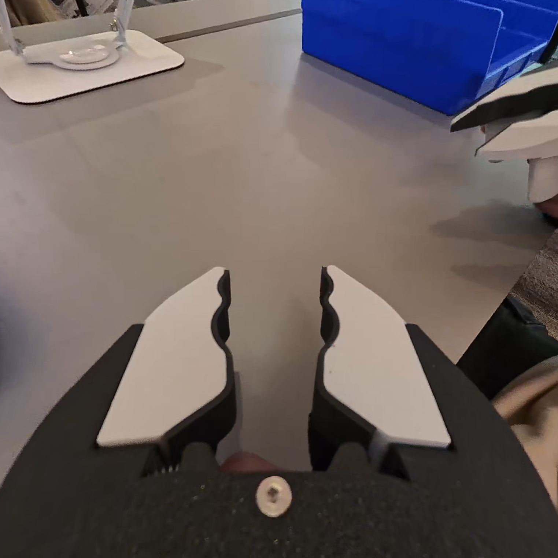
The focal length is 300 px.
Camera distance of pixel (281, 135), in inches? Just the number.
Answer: 13.3
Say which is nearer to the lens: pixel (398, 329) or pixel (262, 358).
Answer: pixel (398, 329)
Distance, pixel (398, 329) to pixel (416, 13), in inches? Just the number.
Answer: 16.6
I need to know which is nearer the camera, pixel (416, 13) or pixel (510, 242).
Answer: pixel (510, 242)
